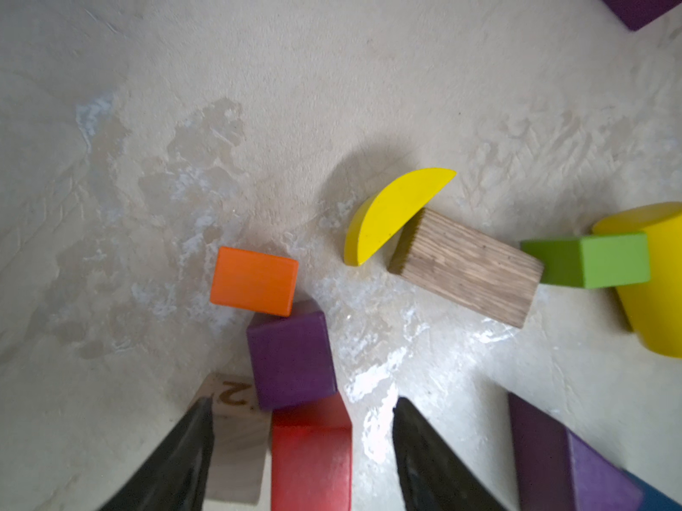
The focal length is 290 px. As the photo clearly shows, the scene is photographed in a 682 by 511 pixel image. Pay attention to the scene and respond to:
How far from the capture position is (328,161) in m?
0.13

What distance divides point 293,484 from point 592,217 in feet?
0.56

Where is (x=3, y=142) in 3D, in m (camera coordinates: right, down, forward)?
(-0.139, -0.043, 0.098)

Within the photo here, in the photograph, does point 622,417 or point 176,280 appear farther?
point 622,417

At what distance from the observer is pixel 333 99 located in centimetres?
12.5

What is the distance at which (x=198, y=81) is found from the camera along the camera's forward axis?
0.372 feet

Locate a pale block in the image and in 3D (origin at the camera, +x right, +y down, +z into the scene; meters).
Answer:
(233,424), at (-0.036, 0.053, 0.093)

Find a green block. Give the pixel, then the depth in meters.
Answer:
(590, 261), 0.123 meters

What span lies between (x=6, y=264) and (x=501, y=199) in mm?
217

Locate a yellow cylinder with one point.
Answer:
[679,287]

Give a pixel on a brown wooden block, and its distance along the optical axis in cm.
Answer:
(467, 268), 12.6 cm

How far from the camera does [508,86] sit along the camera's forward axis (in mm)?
141

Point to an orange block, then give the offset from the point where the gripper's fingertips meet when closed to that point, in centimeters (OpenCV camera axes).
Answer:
(254, 281), offset (-1.7, -4.0, 0.0)

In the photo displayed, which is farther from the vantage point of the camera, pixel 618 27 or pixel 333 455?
pixel 618 27

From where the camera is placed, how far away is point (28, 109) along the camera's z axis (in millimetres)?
100

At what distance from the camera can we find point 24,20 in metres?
0.10

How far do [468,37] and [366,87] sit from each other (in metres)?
0.05

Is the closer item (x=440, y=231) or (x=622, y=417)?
(x=440, y=231)

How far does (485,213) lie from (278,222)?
95 millimetres

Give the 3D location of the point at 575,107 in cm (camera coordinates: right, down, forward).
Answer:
(10.9, -6.6, 14.9)

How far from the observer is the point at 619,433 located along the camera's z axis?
0.16m

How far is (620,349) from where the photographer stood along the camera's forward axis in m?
0.16
